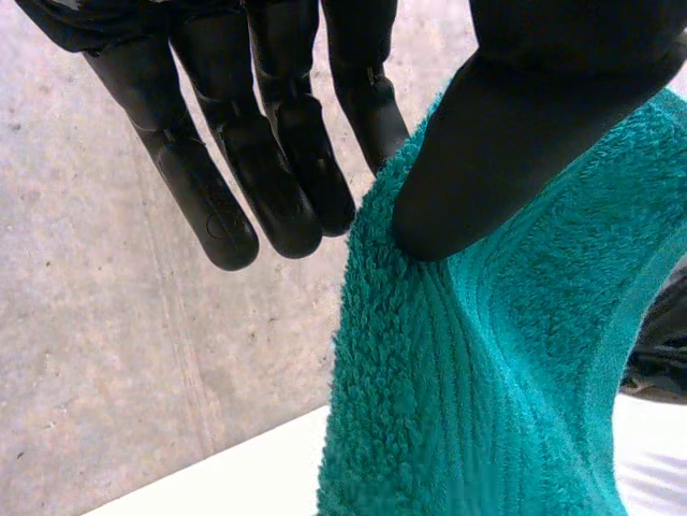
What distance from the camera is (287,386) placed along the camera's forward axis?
2.236 feet

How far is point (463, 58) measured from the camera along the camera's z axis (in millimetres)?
947

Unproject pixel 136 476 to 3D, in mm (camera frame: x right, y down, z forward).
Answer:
(-279, 288, 560)

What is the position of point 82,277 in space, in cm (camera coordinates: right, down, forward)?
(-33.9, 2.1, 54.0)

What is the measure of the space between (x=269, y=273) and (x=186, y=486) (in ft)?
1.034

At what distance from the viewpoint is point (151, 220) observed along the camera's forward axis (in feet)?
1.927

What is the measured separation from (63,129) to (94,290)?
21.1 cm

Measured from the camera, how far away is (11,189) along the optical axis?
0.506m

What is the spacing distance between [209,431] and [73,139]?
44.2 centimetres

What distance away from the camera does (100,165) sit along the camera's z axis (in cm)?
55.7

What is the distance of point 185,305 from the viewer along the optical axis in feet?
1.988

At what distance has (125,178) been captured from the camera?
57.2cm

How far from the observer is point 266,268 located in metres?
0.674

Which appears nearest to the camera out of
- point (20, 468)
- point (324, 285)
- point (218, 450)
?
point (20, 468)

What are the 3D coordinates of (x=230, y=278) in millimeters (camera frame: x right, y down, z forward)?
(-174, 26, 642)

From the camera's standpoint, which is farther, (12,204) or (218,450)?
(218,450)

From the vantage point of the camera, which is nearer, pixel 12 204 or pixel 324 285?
pixel 12 204

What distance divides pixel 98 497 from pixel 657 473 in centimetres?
63.0

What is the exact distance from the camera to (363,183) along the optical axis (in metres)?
0.780

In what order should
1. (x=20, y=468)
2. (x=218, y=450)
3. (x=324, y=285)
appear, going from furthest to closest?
1. (x=324, y=285)
2. (x=218, y=450)
3. (x=20, y=468)

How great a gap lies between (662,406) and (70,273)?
2.411 feet

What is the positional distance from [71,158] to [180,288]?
21.8 centimetres

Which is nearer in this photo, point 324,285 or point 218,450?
point 218,450
